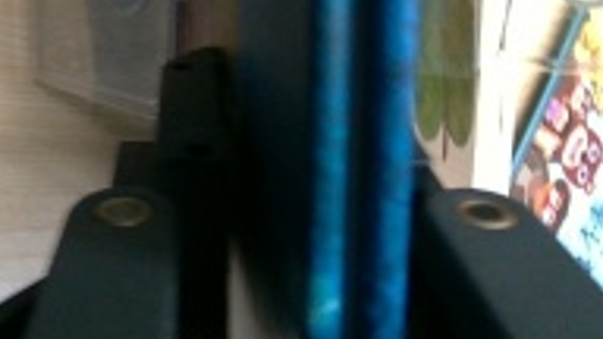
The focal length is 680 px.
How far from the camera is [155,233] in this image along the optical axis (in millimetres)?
73

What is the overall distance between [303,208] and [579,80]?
48.5 cm

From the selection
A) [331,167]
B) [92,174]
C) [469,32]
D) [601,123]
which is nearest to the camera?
[331,167]

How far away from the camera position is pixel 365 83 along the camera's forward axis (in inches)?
2.47

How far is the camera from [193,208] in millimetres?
86

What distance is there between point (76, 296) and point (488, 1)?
0.259 metres

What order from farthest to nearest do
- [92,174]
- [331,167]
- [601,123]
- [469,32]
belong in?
[601,123] → [92,174] → [469,32] → [331,167]

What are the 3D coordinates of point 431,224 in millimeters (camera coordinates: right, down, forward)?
(14, 6, 79)

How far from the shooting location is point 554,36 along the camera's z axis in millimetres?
516

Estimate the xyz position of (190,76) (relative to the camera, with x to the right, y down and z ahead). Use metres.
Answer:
(-0.019, -0.016, 0.112)

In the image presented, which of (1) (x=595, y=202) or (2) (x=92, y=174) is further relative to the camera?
(1) (x=595, y=202)

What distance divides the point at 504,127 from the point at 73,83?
0.192 m

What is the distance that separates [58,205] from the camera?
1.039 feet

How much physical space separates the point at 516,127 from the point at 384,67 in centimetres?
46.8

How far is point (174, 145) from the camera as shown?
0.088 m

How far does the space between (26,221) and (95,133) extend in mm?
53

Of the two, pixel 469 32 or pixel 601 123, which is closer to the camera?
pixel 469 32

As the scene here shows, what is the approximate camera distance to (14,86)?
0.291 m

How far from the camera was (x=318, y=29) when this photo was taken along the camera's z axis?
61 millimetres

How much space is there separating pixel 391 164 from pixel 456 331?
19mm

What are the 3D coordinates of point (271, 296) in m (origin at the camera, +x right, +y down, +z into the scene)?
(-0.004, 0.014, 0.078)

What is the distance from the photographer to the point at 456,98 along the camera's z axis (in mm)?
322
